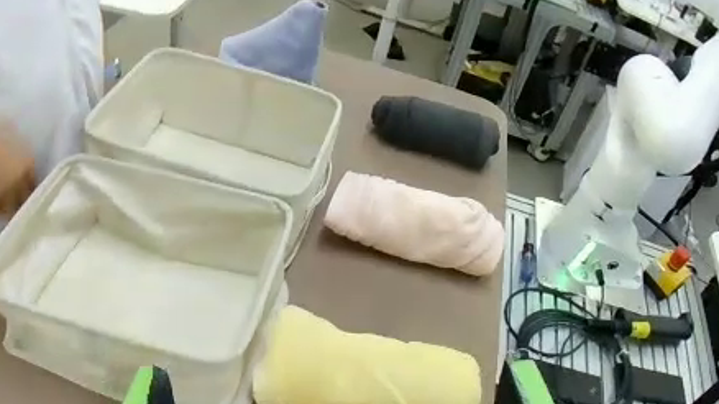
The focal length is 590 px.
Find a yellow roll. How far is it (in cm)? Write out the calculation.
Location: (366, 370)
Endpoints: (265, 354), (482, 390)
Span in pixels = √((482 − 265)² + (390 − 354)²) = 220 px
True span ≈ 22.5 cm
Distance = focal length × true span ÷ span in pixels = 590 × 22.5 ÷ 220 = 60.3 cm
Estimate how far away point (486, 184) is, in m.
0.940
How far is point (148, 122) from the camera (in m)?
0.838
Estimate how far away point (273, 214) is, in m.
0.635
